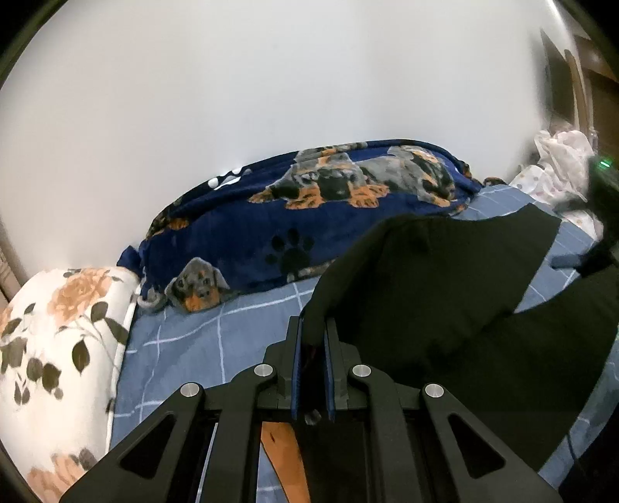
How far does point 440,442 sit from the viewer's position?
1.69 inches

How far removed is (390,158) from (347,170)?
10.8 cm

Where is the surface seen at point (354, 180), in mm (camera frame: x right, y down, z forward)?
(80, -144, 403)

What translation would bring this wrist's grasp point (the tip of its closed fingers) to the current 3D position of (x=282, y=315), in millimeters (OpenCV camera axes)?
(-39, 42, 201)

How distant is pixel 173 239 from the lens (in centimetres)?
40.5

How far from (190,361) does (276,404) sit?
0.935ft

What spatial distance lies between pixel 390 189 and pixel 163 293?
0.448m

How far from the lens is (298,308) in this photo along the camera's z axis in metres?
0.339

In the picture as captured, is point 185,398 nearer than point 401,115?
Yes

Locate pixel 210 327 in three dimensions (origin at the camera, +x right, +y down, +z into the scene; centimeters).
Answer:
(-14.9, 9.8, 32.4)

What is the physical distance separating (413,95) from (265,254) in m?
0.551

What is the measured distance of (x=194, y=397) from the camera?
6.1cm

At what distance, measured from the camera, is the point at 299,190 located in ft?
1.278

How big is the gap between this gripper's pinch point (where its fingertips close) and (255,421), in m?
0.076

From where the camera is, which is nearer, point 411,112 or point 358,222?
point 358,222

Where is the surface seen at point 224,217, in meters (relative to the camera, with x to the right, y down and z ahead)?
(-0.144, -0.074, 0.377)

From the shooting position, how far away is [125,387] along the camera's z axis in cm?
24.6

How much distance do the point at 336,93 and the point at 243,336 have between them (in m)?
0.507

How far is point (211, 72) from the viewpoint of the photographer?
32.3 cm

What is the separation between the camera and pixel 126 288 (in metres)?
0.372

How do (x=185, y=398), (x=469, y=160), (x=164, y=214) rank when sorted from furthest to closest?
(x=469, y=160), (x=164, y=214), (x=185, y=398)

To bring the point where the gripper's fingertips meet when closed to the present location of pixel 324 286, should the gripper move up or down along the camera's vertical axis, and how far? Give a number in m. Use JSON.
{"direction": "up", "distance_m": 0.020}

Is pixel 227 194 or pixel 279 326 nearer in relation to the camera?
pixel 279 326

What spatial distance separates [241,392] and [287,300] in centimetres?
28.7

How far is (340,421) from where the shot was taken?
0.064m

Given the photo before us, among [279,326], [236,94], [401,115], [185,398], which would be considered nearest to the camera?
[185,398]

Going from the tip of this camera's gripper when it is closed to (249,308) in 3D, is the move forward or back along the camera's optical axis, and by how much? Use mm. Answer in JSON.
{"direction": "forward", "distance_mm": 214}
